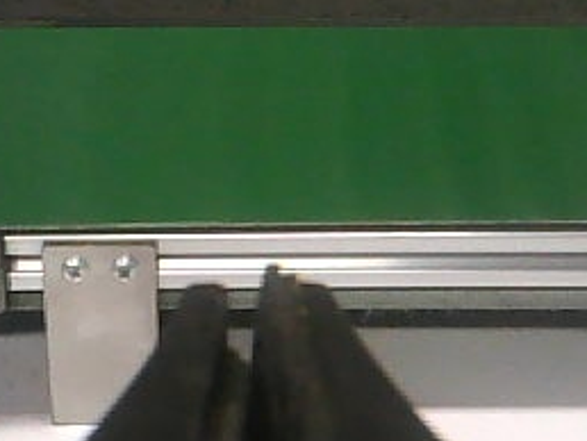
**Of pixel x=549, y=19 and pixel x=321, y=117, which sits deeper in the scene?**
pixel x=549, y=19

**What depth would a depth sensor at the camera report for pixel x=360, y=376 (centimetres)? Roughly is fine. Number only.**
10

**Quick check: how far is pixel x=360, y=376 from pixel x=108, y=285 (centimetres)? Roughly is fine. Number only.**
24

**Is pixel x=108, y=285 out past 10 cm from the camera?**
Yes.

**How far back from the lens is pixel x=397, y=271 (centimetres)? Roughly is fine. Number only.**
34

